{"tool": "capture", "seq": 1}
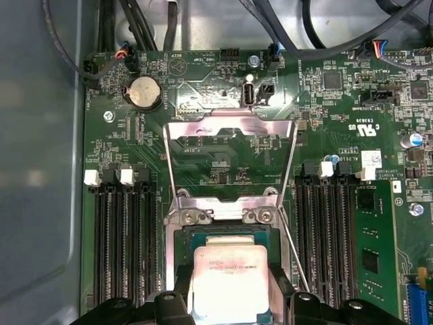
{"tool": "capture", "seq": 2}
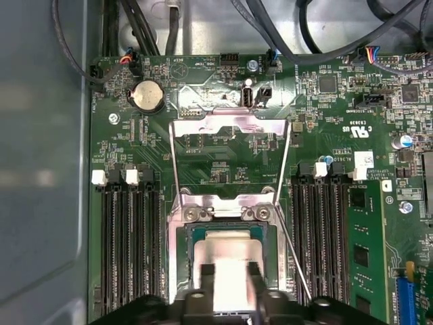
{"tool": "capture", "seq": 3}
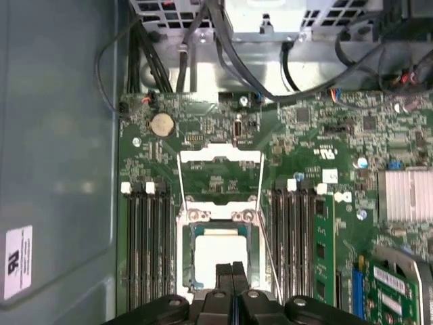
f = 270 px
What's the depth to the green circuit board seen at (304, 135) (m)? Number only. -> 0.234
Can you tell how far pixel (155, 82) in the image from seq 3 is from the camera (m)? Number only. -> 0.256
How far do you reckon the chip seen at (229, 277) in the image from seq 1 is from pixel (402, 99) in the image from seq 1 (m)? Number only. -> 0.160
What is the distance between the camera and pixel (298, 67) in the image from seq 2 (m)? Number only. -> 0.185
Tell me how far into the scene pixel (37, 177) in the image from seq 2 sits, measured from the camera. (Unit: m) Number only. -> 0.128
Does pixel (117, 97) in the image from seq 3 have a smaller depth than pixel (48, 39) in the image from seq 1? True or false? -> false
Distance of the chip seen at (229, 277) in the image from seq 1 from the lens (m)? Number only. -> 0.152
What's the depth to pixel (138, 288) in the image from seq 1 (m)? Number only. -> 0.161
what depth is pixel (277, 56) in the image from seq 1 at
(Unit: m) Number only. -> 0.162
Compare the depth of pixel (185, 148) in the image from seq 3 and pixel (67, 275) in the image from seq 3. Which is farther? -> pixel (185, 148) in the image from seq 3
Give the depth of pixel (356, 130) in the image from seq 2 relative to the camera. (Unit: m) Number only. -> 0.182
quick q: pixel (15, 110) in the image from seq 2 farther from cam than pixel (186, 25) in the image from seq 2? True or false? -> false
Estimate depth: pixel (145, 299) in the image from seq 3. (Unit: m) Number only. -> 0.227
